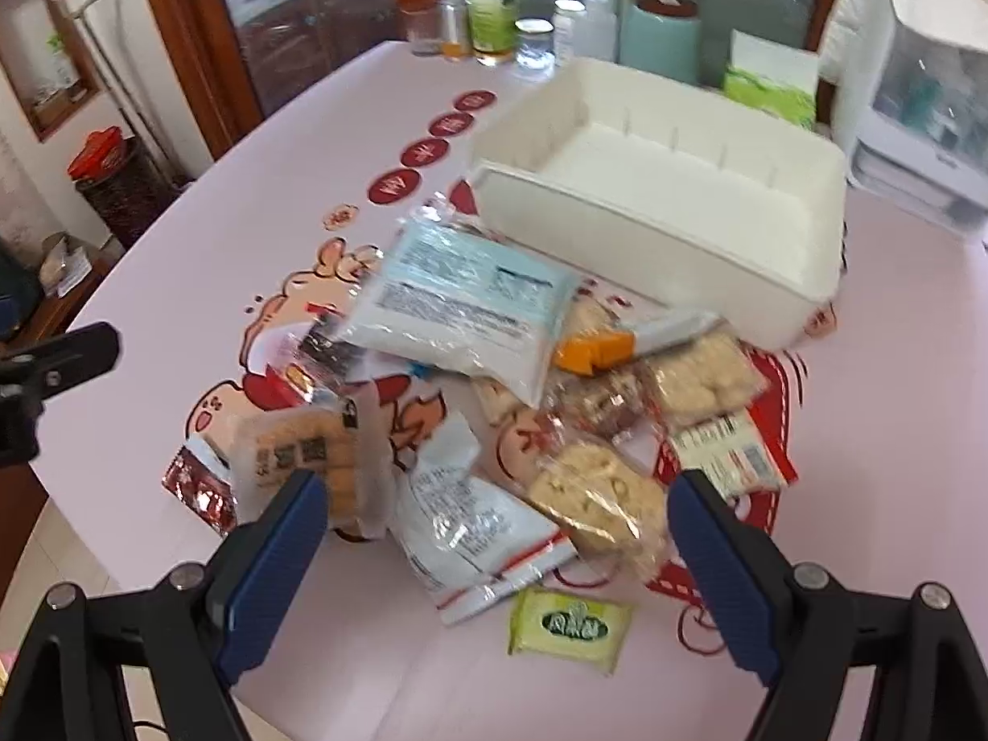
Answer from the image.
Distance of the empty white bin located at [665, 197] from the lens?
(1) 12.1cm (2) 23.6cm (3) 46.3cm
3
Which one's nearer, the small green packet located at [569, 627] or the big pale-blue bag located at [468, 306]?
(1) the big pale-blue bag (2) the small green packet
2
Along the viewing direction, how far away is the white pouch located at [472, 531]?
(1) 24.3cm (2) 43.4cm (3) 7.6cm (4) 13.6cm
1
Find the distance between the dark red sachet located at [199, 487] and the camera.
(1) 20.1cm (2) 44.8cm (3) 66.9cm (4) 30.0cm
4
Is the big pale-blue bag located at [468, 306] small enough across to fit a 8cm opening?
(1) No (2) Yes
1
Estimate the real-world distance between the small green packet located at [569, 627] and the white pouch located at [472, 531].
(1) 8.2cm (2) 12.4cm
1
